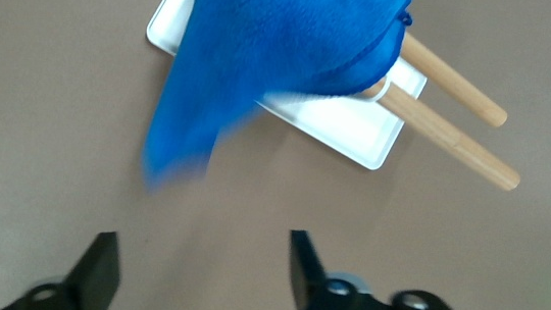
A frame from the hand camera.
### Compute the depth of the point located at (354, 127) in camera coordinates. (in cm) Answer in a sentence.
Looking through the camera, the point located at (354, 127) is about 35.0 cm away.

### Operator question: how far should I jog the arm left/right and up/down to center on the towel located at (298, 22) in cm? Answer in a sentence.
Getting the TCP in line with the towel located at (298, 22) takes 4.2 cm to the right and 9.5 cm up.

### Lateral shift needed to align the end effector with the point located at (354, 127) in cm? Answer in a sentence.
The left/right gap between the gripper fingers and the point located at (354, 127) measures 12.1 cm to the right.

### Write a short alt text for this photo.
Blue cloth draped over a white tray

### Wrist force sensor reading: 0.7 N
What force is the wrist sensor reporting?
0.7 N

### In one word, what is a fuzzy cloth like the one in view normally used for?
Wiping

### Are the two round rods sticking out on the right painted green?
No, they're light wood-coloured.

